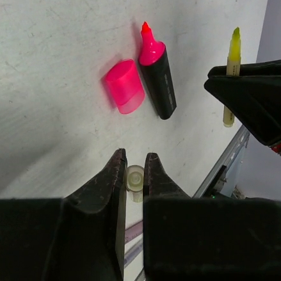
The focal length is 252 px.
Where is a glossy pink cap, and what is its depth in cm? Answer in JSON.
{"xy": [124, 86], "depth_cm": 17.1}
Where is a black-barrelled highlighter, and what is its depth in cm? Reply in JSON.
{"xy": [160, 82], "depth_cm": 20.7}
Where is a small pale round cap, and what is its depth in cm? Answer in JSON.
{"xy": [135, 180], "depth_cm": 13.2}
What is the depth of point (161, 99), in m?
0.223
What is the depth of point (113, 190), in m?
0.088
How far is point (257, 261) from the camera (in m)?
0.030
